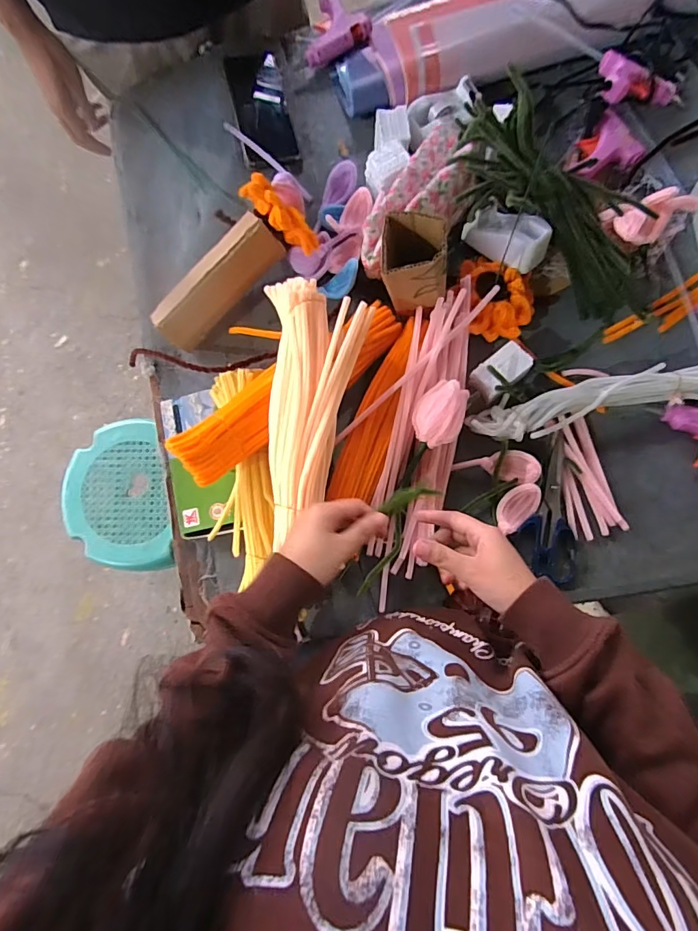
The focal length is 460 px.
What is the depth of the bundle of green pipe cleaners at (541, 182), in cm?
53.0
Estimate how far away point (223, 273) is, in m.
0.53
